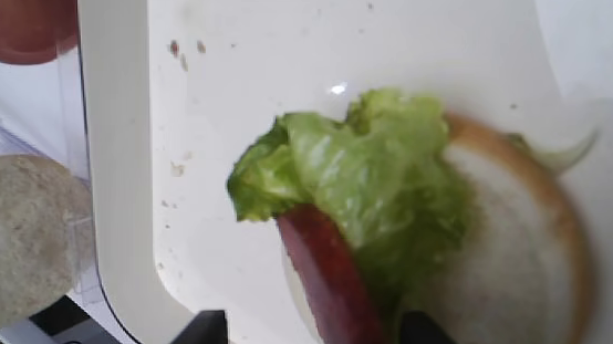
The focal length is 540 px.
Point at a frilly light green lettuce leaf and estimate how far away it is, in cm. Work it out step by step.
Pixel: (363, 170)
Endpoints: (281, 116), (455, 249)
Size in the image = sqrt((455 - 281)**2 + (249 - 116)**2) = 219 px
True size ~ 5.1 cm
Distance from the camera = focal length * true size / size in the image = 540 * 5.1 / 219 = 12.6 cm
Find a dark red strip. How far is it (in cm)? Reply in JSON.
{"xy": [341, 309], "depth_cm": 11.6}
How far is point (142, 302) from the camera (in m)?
0.260
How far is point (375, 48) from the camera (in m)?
0.151
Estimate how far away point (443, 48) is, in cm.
13.9
